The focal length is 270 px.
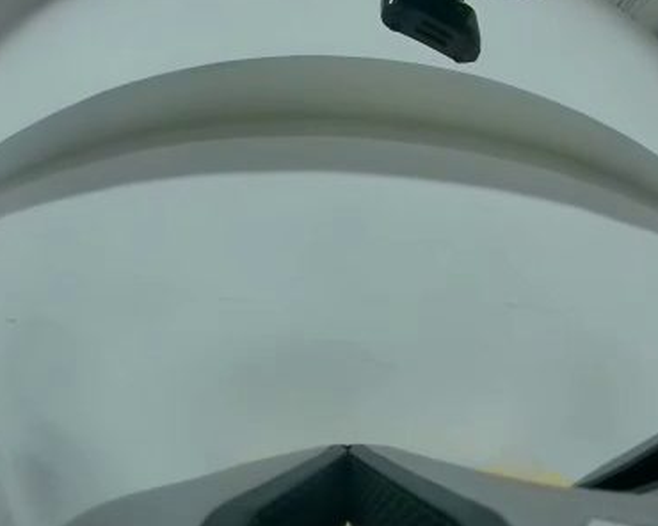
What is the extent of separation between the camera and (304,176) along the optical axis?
537 millimetres

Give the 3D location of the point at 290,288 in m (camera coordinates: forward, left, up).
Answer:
(0.477, 0.069, -0.046)

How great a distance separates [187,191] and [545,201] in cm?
80.2

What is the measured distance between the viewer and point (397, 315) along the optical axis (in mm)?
465

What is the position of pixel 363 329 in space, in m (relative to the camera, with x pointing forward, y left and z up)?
(0.458, -0.061, -0.117)

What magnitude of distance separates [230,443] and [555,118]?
948mm

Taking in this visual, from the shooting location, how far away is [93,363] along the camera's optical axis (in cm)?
43.8

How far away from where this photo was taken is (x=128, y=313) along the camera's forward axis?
0.466 metres

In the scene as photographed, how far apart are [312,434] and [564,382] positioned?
0.547 meters

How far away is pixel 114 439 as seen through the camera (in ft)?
1.300

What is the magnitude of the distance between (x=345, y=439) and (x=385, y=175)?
51.5 centimetres

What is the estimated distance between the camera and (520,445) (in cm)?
39.6

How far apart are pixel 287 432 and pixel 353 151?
22.19 inches

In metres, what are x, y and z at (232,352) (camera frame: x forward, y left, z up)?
(0.447, 0.175, -0.158)

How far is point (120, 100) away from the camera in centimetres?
46.6

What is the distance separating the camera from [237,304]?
47.0 cm

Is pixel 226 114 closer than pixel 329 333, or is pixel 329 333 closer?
pixel 329 333

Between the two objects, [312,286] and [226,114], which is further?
[226,114]

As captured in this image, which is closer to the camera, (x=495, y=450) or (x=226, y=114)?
(x=495, y=450)

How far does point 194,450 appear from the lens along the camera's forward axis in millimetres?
398

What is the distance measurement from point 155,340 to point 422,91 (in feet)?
2.329
